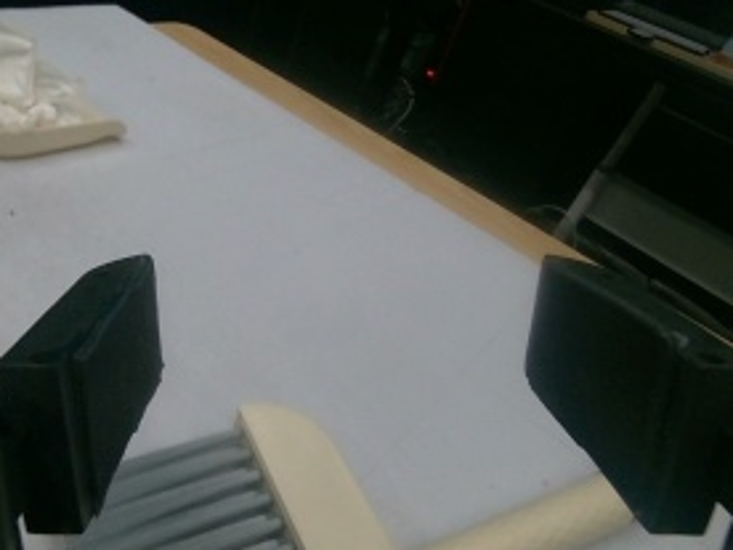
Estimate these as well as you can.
- How far is the spot at pixel (577, 383) to the brush at (269, 516)? Reply in plain English.
- The distance is about 143 mm.
- Distance from camera: which is greater, the spot at pixel (407, 86) or the brush at (269, 516)? Reply in plain English.
- the spot at pixel (407, 86)
- Figure out whether the spot at pixel (683, 67) or the spot at pixel (638, 115) is nearer the camera. Reply in plain English.
- the spot at pixel (683, 67)
- What distance separates the spot at pixel (444, 213) from the camera? Reply in plain English.
- I'd estimate 451 mm.
- Let me know the depth of the spot at pixel (577, 383). Reply in plain English.
- 92 mm, roughly.
- Which is nearest the camera out of the spot at pixel (378, 365) and the spot at pixel (654, 65)? Reply in plain English.
- It's the spot at pixel (378, 365).
- How far would I have to move to get from the spot at pixel (444, 213) to the spot at pixel (638, 115) in a straight line? Reply in plain English.
- Roughly 1258 mm.
